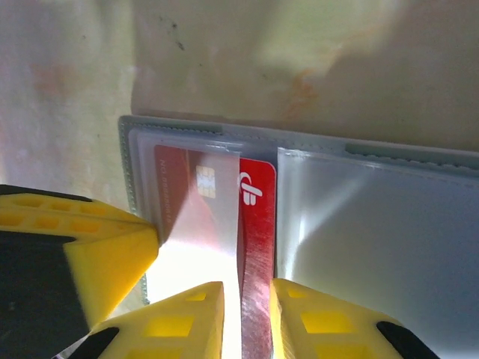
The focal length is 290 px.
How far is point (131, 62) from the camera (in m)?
0.123
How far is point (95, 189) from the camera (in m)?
0.176
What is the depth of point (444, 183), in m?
0.066
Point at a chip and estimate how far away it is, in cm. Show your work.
Position in the image: (206, 182)
Opposite edges: (206, 167), (206, 197)
Size in the image = 197 - 167 = 30 px
True size ≈ 1.1 cm
Distance from the camera = focal length × true size / size in the image = 290 × 1.1 / 30 = 10.6 cm
